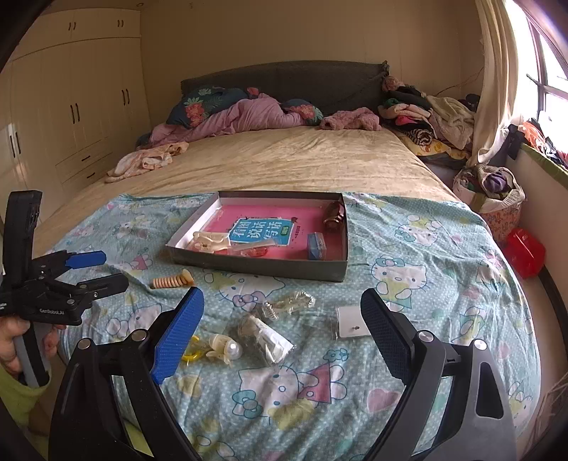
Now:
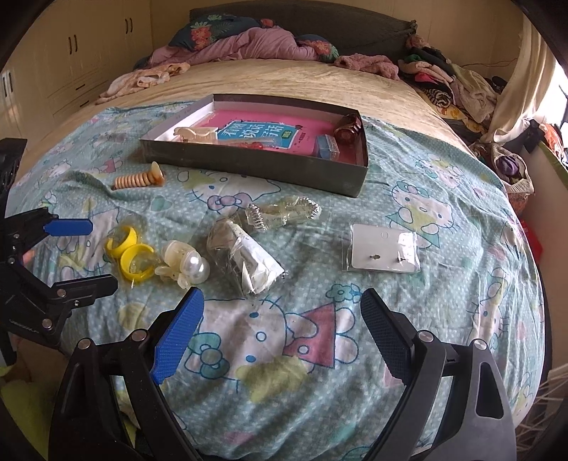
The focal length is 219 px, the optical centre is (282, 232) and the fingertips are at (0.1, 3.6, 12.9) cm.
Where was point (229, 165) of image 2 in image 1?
[244, 268]
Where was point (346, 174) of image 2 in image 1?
[332, 268]
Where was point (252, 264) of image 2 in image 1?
[271, 345]
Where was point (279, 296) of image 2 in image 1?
[292, 363]
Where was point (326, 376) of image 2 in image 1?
[326, 408]
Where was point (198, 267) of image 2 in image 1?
[235, 350]
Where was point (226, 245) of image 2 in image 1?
[252, 334]
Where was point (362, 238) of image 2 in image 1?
[346, 316]
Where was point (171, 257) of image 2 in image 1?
[216, 345]
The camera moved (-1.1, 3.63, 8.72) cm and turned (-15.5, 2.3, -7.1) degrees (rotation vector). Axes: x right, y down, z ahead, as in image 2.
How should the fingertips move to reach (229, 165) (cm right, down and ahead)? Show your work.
Same point in image 1: (244, 268)
Lens distortion: too large to triangulate
Depth by eye ≈ 23.9 cm
Right of the camera ≈ -6.0 cm
Down from the camera ≈ -7.8 cm
From the fingertips = (right, down, depth) − fingertips = (-6.0, -7.8, 23.9) − (0.1, 3.6, 12.9) = (-6.1, -11.4, 11.0) cm
Between the fingers? no
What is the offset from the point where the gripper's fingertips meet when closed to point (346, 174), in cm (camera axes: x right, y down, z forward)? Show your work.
Same point in image 1: (332, 268)
Lens distortion: too large to triangulate
Depth by eye ≈ 21.4 cm
Right of the camera ≈ 6.7 cm
Down from the camera ≈ -6.1 cm
From the fingertips = (right, down, depth) − fingertips = (6.7, -6.1, 21.4) − (0.1, 3.6, 12.9) = (6.6, -9.7, 8.5) cm
Between the fingers? no
